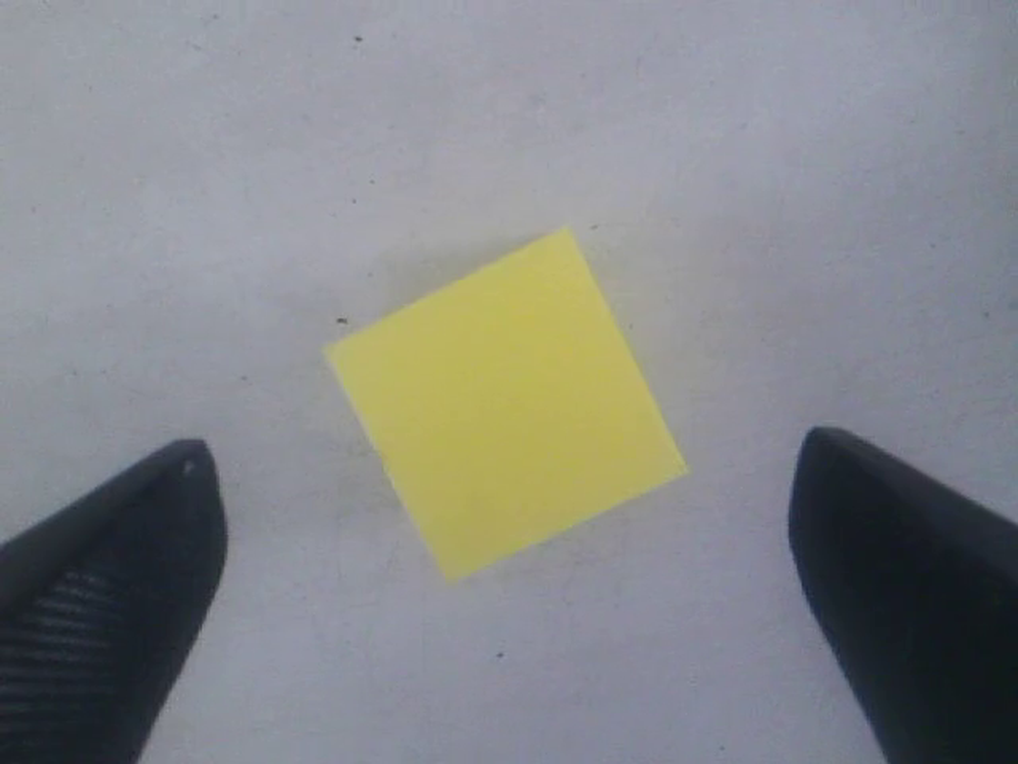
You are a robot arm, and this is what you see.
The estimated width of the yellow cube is 6.0cm.
